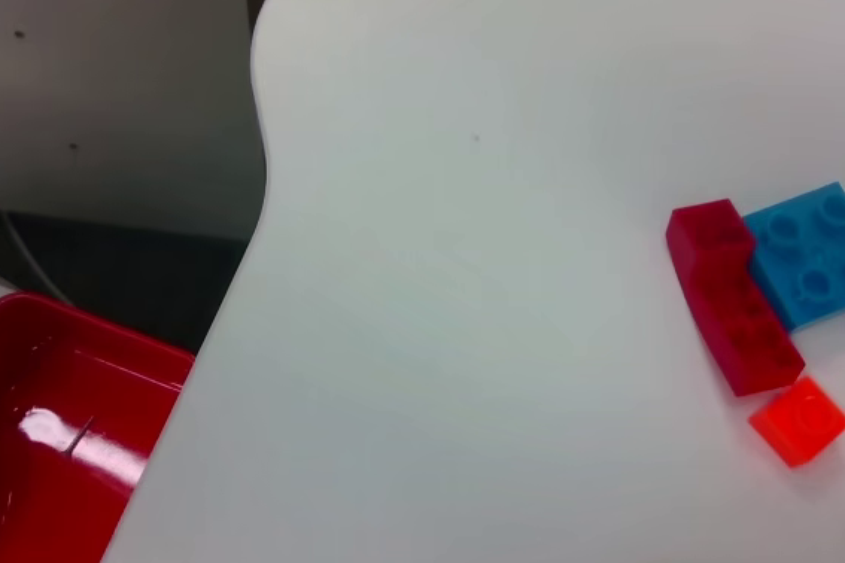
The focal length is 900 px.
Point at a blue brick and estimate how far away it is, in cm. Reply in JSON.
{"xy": [814, 250], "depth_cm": 23.0}
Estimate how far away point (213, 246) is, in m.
1.054
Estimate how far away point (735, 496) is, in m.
0.221
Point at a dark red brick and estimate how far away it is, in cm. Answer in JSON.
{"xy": [729, 297], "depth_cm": 22.6}
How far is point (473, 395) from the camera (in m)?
0.225
